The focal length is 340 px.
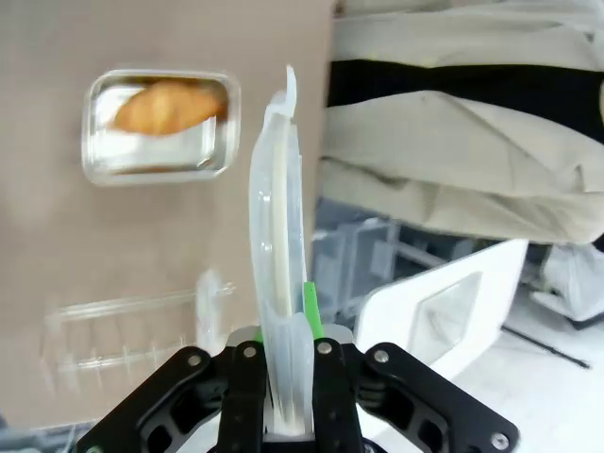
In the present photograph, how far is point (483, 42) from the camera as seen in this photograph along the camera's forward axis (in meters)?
0.432

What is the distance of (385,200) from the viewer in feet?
2.221

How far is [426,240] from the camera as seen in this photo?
1.942 metres

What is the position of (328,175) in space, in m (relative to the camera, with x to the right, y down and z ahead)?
(0.060, -0.130, 0.753)

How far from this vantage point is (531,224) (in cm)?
47.8

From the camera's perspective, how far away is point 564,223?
1.424ft

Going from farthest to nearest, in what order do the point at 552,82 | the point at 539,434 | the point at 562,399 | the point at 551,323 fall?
the point at 551,323
the point at 562,399
the point at 539,434
the point at 552,82

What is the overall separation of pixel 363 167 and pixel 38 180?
568 mm

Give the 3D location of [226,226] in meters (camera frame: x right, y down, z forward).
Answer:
(-0.114, -0.012, 0.511)

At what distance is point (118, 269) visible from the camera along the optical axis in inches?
16.84

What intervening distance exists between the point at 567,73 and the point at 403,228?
5.547ft

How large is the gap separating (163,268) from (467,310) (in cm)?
108.4

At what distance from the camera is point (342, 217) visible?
1.842m

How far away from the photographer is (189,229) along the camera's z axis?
18.84 inches

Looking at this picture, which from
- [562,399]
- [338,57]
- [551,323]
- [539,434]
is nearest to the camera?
[338,57]

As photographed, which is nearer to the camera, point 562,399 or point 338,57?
point 338,57

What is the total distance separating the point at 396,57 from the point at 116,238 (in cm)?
54.2

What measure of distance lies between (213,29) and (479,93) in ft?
1.370

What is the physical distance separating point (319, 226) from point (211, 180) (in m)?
1.308

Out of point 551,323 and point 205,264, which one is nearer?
point 205,264

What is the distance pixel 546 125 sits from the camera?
406 mm

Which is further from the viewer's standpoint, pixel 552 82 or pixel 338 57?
pixel 338 57

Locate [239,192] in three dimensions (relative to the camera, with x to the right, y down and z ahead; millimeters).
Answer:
(-94, -61, 509)
